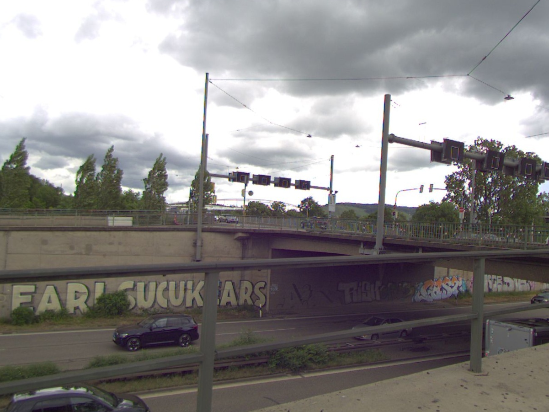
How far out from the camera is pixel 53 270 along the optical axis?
99.3 ft

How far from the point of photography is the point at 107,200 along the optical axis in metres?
47.5

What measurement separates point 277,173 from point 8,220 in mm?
33155

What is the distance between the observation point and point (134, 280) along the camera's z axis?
108 feet

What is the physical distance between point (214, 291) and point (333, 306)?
11045mm

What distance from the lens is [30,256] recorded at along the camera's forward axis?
29.6 meters

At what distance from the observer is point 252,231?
38.1m

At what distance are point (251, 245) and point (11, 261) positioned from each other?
1759 centimetres

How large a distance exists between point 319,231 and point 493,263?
38.2 ft

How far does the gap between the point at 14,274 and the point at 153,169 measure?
1887 cm

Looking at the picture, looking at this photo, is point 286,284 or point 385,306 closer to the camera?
point 286,284

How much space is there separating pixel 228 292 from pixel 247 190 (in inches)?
321

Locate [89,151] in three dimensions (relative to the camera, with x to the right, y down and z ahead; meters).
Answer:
(-17.35, -4.90, 42.36)

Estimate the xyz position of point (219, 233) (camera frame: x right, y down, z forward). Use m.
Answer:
(-4.51, 2.13, 36.52)

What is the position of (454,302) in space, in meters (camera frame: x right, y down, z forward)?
(19.01, 9.77, 47.34)

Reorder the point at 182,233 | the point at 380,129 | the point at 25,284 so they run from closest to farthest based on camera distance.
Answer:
the point at 380,129 < the point at 25,284 < the point at 182,233

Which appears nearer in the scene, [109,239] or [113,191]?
[109,239]

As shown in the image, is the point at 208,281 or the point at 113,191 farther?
the point at 113,191

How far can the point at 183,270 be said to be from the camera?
34.9 m

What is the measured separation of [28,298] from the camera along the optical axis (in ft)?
96.7

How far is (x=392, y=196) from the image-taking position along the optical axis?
201 feet

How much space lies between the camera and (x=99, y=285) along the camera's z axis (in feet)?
104

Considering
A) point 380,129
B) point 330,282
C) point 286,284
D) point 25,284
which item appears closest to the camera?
point 380,129
